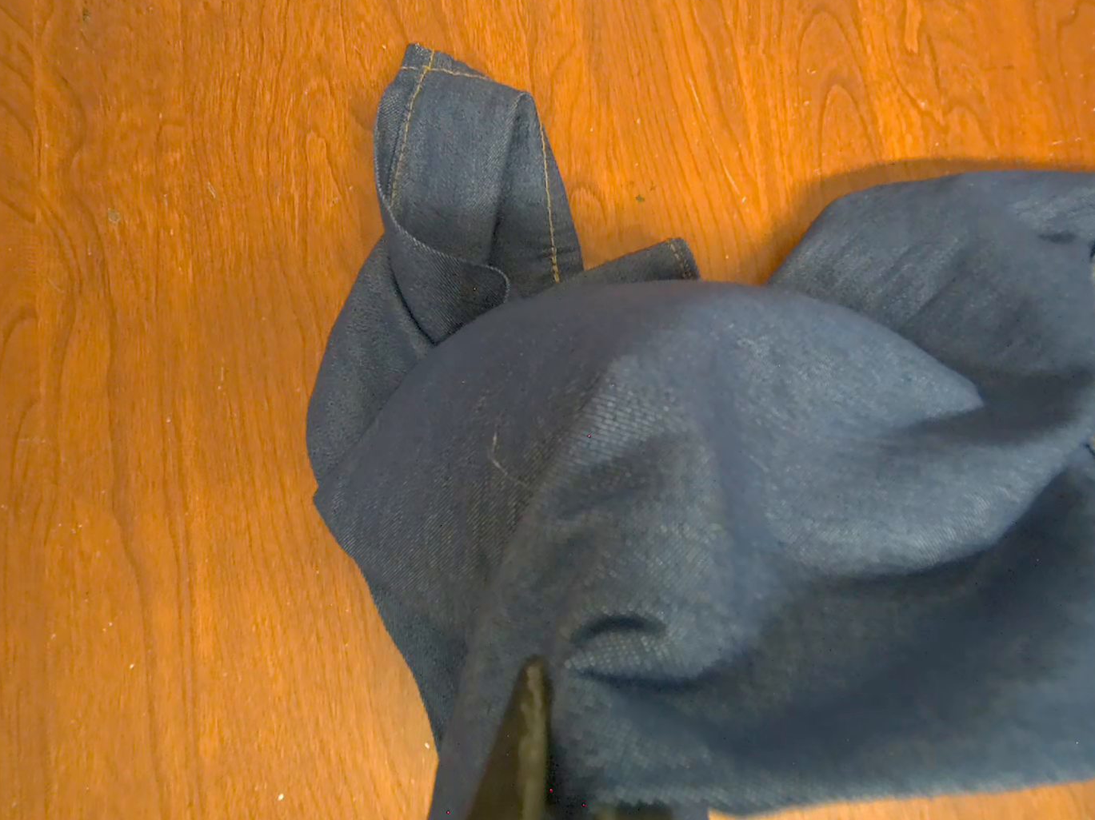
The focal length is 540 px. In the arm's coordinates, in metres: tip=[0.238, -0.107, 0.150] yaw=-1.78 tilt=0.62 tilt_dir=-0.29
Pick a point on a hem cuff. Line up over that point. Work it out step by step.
Hem cuff: pixel (471, 164)
Spot straight below the gripper: (542, 547)
Gap right in the picture ≈ -0.033 m
Gap up in the picture ≈ 0.161 m
Picture right, in the arm's axes = (cos(yaw), sin(yaw)) = (cos(-1.78), sin(-1.78)) = (-0.208, -0.978)
Picture up, in the arm's axes = (-sin(yaw), cos(yaw)) = (0.978, -0.208)
Move = gap right × picture right + gap up × picture up = -0.033 × (-0.208, -0.978) + 0.161 × (0.978, -0.208) = (0.164, -0.001) m
Goal = tip + move = (0.238, -0.107) + (0.164, -0.001) = (0.402, -0.108) m
Length of the move = √(0.164² + (-0.001)²) = 0.164 m
Lined up before the move (within 0.02 m)? 0.164 ≥ 0.02, so no
